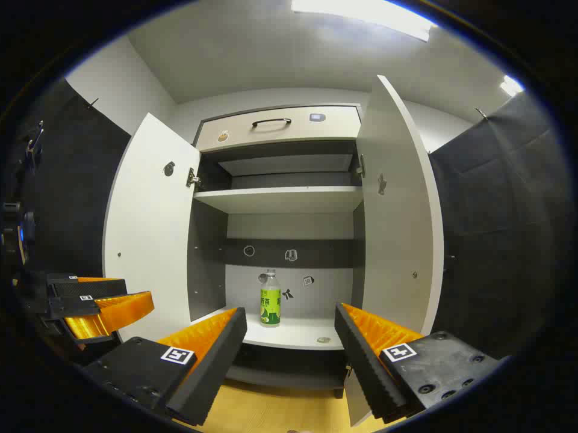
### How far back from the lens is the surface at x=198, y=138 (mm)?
531

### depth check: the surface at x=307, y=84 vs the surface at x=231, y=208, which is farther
surface at x=307, y=84

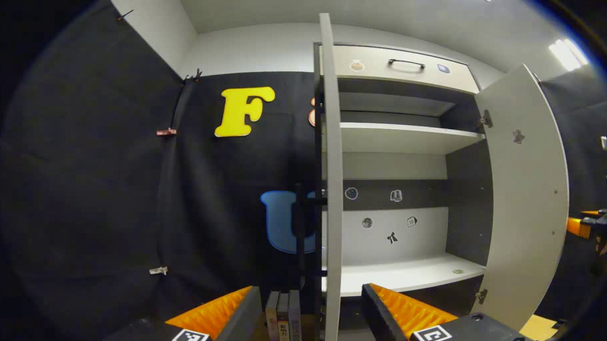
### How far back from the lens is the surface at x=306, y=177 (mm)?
994

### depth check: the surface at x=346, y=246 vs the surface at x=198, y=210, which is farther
surface at x=198, y=210

